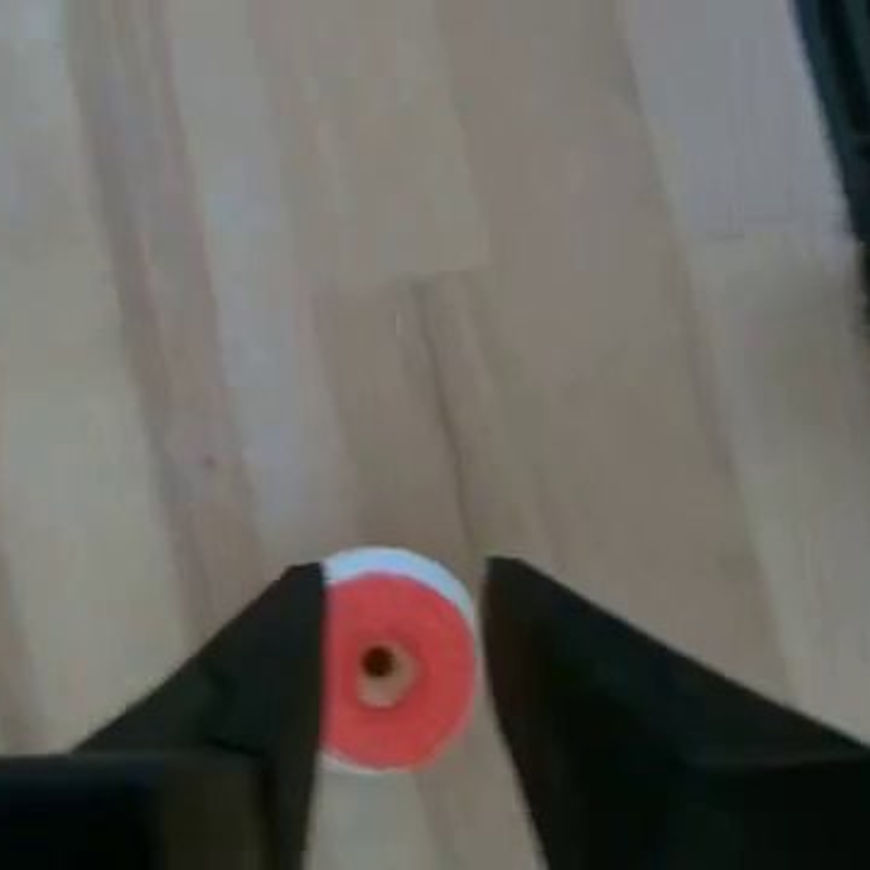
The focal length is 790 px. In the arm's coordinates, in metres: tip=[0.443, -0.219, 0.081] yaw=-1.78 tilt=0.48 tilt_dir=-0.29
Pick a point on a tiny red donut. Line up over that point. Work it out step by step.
Tiny red donut: pixel (392, 612)
Spot straight below the gripper: (361, 567)
Gap right in the image: about 0.006 m
Gap up in the image: about -0.009 m
Image right, in the arm's axes = (cos(yaw), sin(yaw)) = (cos(-1.78), sin(-1.78)) = (-0.208, -0.978)
Image up, in the arm's axes = (-sin(yaw), cos(yaw)) = (0.978, -0.208)
Move = gap right * image right + gap up * image up = 0.006 * (-0.208, -0.978) + (-0.009) * (0.978, -0.208) = (-0.010, -0.004) m
Target = tip + move = (0.443, -0.219) + (-0.010, -0.004) = (0.433, -0.223) m
Length of the move = sqrt((-0.010)^2 + (-0.004)^2) = 0.011 m
Lined up before the move (within 0.02 m)? 0.011 < 0.02, so yes
